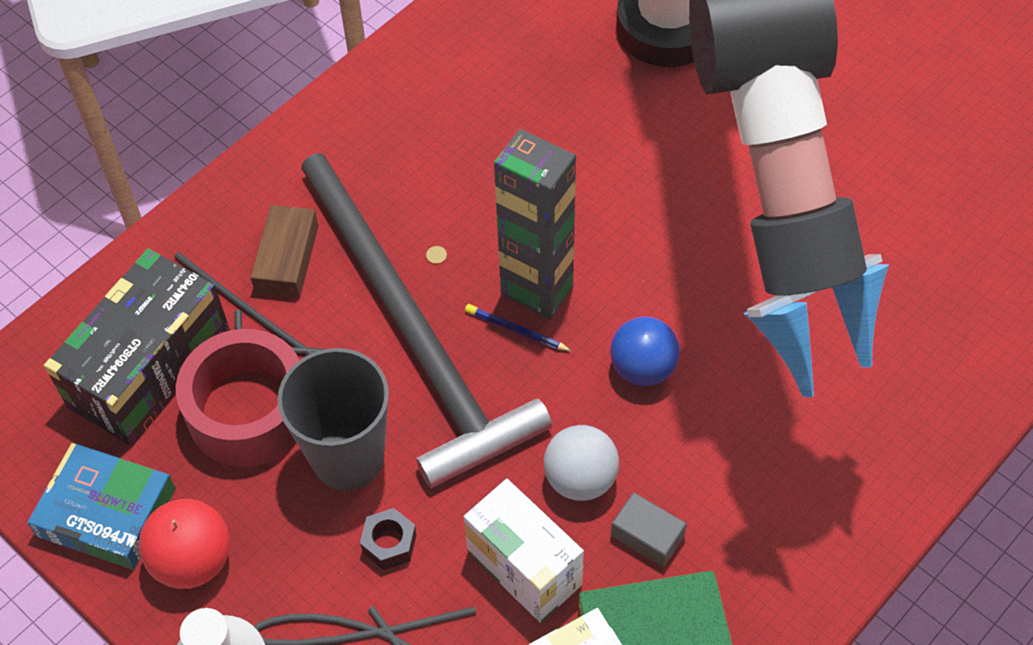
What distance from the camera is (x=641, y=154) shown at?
4.692ft

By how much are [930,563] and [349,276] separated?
1.09 metres

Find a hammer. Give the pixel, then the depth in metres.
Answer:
(424, 345), 1.299 metres

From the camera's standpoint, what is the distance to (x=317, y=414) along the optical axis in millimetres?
1256

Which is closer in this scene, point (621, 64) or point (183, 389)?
point (183, 389)

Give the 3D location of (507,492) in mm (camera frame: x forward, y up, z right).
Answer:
(1181, -128, -7)

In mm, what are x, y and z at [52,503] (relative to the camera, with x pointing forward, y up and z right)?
(1228, -142, -362)

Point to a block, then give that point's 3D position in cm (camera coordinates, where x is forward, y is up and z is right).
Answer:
[648,529], at (121.0, -15.9, 10.2)

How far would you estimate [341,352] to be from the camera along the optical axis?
120.7 cm

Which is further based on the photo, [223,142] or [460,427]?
[223,142]

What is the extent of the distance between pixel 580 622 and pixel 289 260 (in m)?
0.48

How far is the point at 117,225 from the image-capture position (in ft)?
7.99

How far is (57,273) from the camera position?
239.1 cm

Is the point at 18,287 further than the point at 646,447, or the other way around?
the point at 18,287

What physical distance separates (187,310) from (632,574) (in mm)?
412

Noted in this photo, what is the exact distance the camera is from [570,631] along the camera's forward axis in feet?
3.29

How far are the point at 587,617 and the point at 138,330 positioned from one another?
0.47m

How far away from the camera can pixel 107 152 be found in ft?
7.28

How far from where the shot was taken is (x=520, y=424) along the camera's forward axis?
125.9 cm
